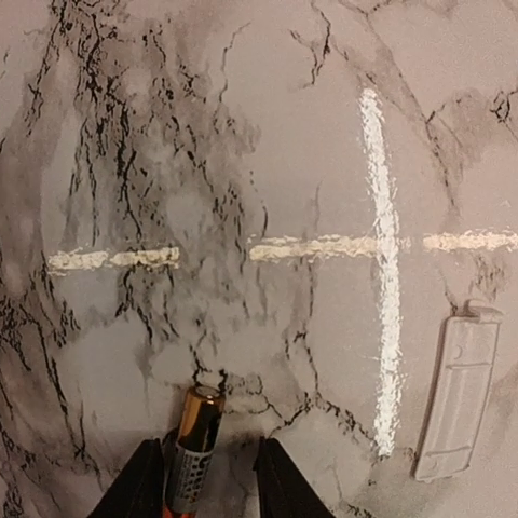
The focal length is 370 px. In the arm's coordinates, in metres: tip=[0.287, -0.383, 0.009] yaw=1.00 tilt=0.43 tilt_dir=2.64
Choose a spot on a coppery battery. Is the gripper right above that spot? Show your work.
Coppery battery: pixel (203, 410)
Spot straight below the gripper: (210, 456)
Error right in the image ≈ -0.002 m
Error up in the image ≈ 0.016 m
Image right, in the arm's axes = (cos(yaw), sin(yaw)) = (cos(1.00), sin(1.00)) = (0.540, 0.841)
Image up, in the arm's axes = (-sin(yaw), cos(yaw)) = (-0.841, 0.540)
Move = error right × image right + error up × image up = -0.002 × (0.540, 0.841) + 0.016 × (-0.841, 0.540) = (-0.015, 0.007) m
New position = tip + move = (0.287, -0.383) + (-0.015, 0.007) = (0.272, -0.376) m
Length of the move = √((-0.015)² + 0.007²) = 0.017 m
Lined up (within 0.02 m)? 0.017 < 0.02, so yes
